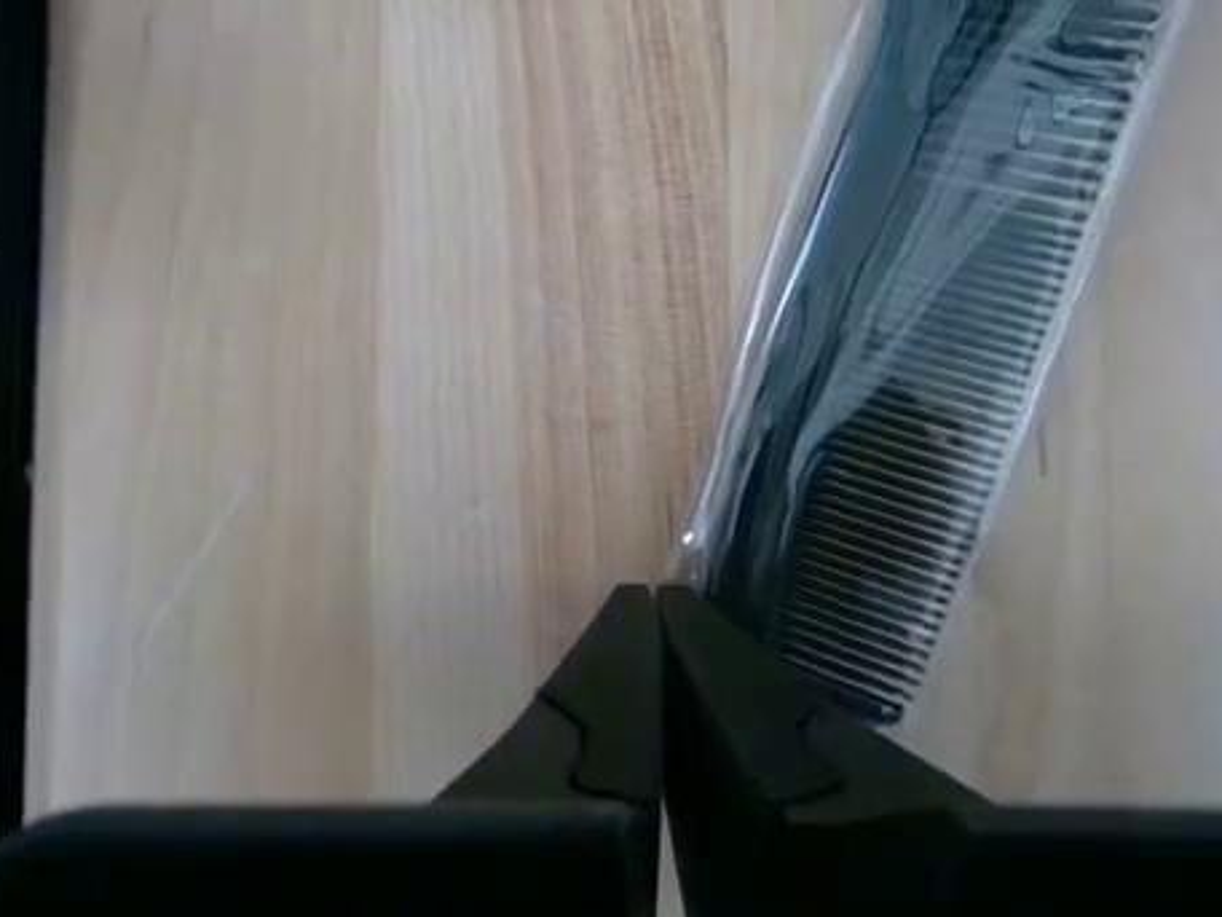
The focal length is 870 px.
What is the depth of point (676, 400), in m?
0.103
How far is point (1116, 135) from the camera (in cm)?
9.8
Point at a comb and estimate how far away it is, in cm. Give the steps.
Pixel: (923, 304)
Endpoints: (792, 273), (1045, 368)
Apparent size = sqrt((1045 - 792)**2 + (368 - 273)**2) = 270 px
True size ~ 3.1 cm
Depth = focal length * true size / apparent size = 870 * 3.1 / 270 = 10.0 cm
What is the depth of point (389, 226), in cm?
10.8
